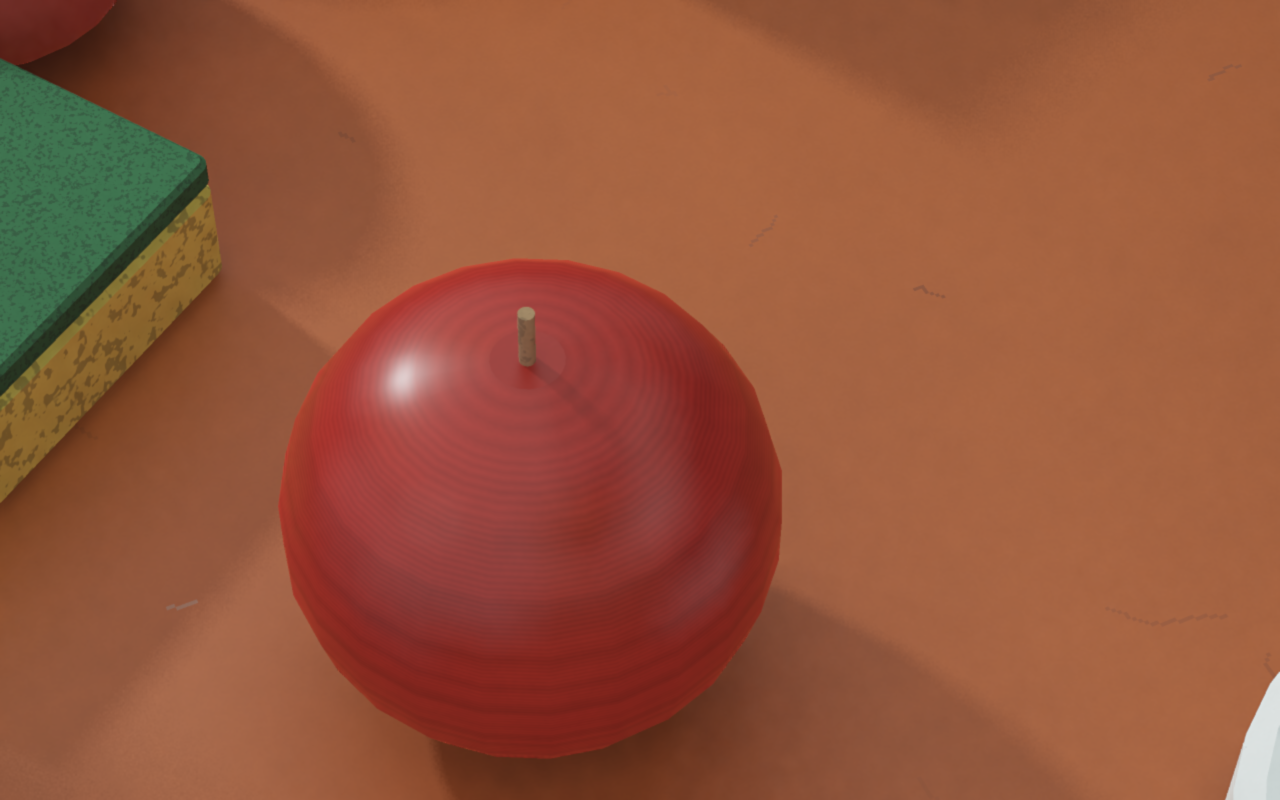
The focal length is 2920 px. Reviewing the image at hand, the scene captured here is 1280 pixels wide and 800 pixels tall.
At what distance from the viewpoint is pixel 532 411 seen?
41.6 cm

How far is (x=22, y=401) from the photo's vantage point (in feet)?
1.582

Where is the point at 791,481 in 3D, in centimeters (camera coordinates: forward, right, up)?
(49.7, 2.6, -1.4)

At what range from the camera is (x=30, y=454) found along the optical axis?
492 mm

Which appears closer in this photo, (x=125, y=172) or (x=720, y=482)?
(x=720, y=482)

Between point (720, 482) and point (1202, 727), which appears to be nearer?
point (720, 482)

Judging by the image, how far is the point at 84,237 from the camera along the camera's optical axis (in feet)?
1.610

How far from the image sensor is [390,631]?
0.420 m

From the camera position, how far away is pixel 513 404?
41.7 centimetres

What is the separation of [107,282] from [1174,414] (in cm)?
18.4

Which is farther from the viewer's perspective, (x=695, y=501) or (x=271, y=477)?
(x=271, y=477)

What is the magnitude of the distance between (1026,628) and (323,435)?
4.92 inches

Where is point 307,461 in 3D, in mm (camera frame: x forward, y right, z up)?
(430, -49, -9)

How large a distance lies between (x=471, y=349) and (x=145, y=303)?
0.102m

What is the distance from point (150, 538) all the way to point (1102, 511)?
0.525 feet

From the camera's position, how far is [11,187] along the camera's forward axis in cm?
49.8

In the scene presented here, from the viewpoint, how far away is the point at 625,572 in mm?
414

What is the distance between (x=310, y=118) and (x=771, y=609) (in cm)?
13.9

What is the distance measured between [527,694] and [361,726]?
54mm

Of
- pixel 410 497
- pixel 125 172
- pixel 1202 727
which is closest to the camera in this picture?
pixel 410 497

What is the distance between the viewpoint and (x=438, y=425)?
41.6 cm

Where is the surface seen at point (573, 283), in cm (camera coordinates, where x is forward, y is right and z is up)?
(43.5, -1.0, 1.7)

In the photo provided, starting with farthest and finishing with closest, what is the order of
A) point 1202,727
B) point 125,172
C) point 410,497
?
point 125,172 > point 1202,727 > point 410,497
